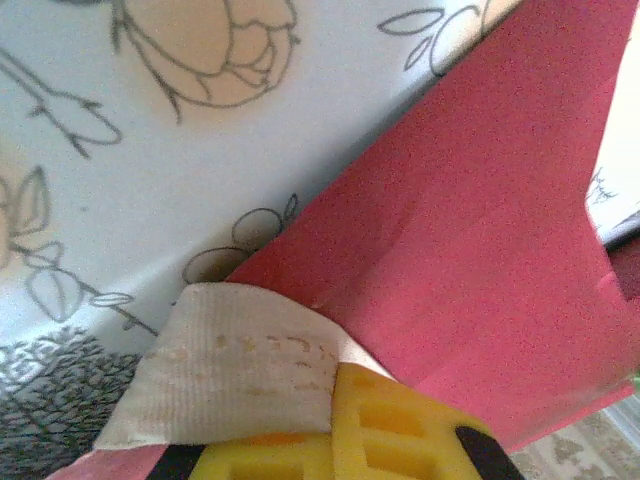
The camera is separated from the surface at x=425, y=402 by 71 millimetres.
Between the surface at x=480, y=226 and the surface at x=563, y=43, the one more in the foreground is the surface at x=563, y=43.
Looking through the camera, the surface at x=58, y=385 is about 70 millimetres away.
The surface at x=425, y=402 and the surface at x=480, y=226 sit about 40 millimetres from each other.
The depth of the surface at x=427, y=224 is 78 millimetres.
